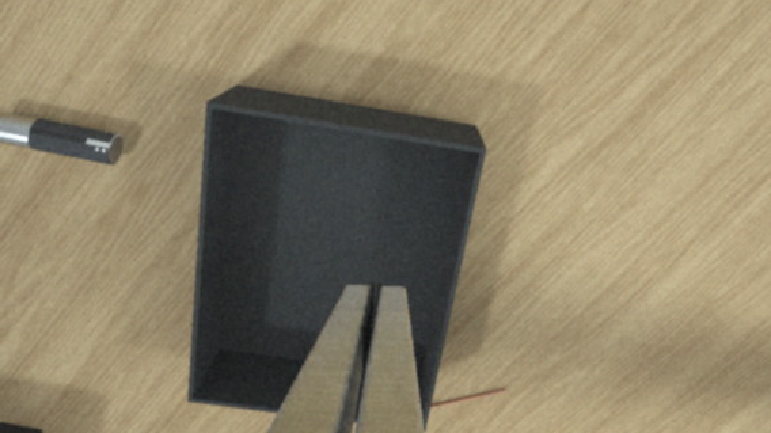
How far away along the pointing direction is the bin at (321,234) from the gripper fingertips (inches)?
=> approximately 8.4 inches
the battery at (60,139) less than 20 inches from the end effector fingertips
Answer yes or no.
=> yes
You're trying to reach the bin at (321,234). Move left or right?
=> left
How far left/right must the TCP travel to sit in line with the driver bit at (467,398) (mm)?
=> right 39 millimetres
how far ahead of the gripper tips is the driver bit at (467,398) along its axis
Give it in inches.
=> approximately 8.6 inches
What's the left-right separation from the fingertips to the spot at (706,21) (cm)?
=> right 17.2 centimetres
